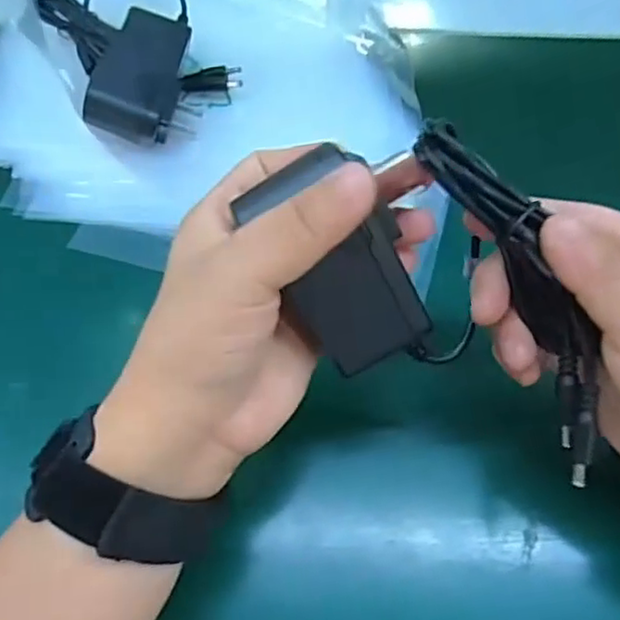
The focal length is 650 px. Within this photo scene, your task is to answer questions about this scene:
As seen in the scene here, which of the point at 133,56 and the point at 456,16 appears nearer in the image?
the point at 133,56

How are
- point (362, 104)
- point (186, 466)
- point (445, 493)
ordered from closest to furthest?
point (186, 466)
point (445, 493)
point (362, 104)

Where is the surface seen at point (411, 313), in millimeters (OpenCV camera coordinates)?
(35, 1, 225)

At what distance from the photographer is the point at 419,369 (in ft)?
1.132

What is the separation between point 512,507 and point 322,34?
0.293m

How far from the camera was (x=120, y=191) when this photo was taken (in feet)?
1.187

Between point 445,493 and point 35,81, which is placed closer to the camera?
point 445,493

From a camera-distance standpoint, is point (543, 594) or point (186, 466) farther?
point (543, 594)

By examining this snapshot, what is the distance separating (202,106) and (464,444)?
24.0 cm

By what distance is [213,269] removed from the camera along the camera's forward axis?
199 mm

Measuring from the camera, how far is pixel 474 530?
0.326m

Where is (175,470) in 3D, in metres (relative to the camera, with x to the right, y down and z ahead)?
(-0.044, 0.052, 0.211)

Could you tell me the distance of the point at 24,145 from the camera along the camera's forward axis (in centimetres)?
37.3

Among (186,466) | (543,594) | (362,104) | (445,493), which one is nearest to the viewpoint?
(186,466)

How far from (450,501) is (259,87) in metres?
0.257

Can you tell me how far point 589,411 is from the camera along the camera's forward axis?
223 millimetres

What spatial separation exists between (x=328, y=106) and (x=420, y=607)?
27.1 centimetres

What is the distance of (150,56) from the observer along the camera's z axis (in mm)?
356

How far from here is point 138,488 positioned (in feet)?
0.666

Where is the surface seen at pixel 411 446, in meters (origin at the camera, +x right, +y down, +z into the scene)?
(0.053, 0.072, 0.345)

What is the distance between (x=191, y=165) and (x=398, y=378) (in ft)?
0.544

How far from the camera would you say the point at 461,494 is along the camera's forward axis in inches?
13.15

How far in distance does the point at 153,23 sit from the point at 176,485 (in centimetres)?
27.1
